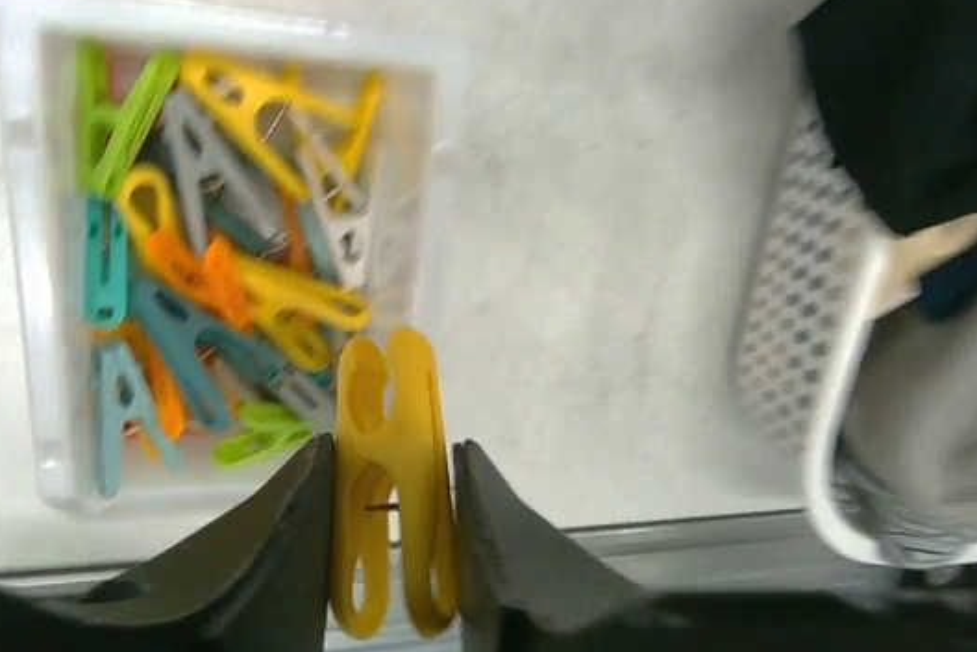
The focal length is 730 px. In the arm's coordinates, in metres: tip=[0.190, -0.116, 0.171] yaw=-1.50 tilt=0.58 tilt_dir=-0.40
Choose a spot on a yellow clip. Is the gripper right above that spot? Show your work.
Yellow clip: at (383, 452)
Going straight down, the gripper lands at: (402, 453)
Error right in the image ≈ -0.007 m
Error up in the image ≈ 0.010 m
Image right, in the arm's axes = (cos(yaw), sin(yaw)) = (cos(-1.50), sin(-1.50)) = (0.071, -0.997)
Image up, in the arm's axes = (-sin(yaw), cos(yaw)) = (0.997, 0.071)
Move = error right · image right + error up · image up = -0.007 · (0.071, -0.997) + 0.010 · (0.997, 0.071) = (0.009, 0.008) m
New position = tip + move = (0.190, -0.116) + (0.009, 0.008) = (0.199, -0.108) m
Length of the move = √(0.009² + 0.008²) = 0.012 m
Lined up (within 0.02 m)? 0.012 < 0.02, so yes
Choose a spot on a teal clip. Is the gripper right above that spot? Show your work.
Teal clip: at (108, 249)
Going straight down, the gripper lands at: (402, 453)
Error right in the image ≈ -0.068 m
Error up in the image ≈ 0.021 m
Image right, in the arm's axes = (cos(yaw), sin(yaw)) = (cos(-1.50), sin(-1.50)) = (0.071, -0.997)
Image up, in the arm's axes = (-sin(yaw), cos(yaw)) = (0.997, 0.071)
Move = error right · image right + error up · image up = -0.068 · (0.071, -0.997) + 0.021 · (0.997, 0.071) = (0.016, 0.069) m
New position = tip + move = (0.190, -0.116) + (0.016, 0.069) = (0.206, -0.047) m
Length of the move = √(0.016² + 0.069²) = 0.071 m
Lined up (within 0.02 m)? 0.071 ≥ 0.02, so no
